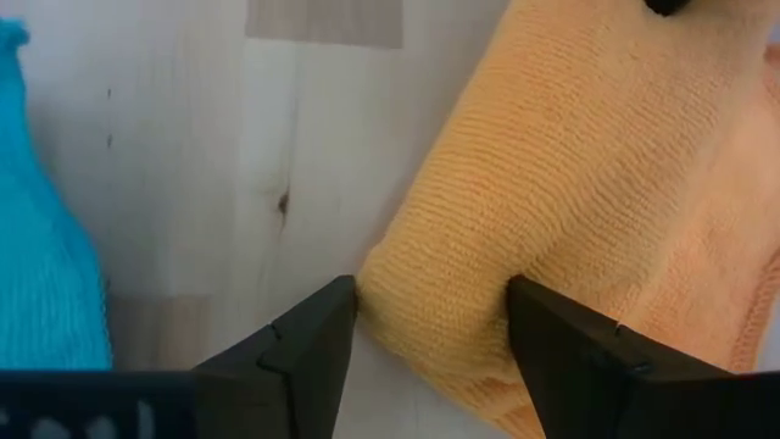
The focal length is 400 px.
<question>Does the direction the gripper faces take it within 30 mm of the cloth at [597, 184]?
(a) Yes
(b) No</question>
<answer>b</answer>
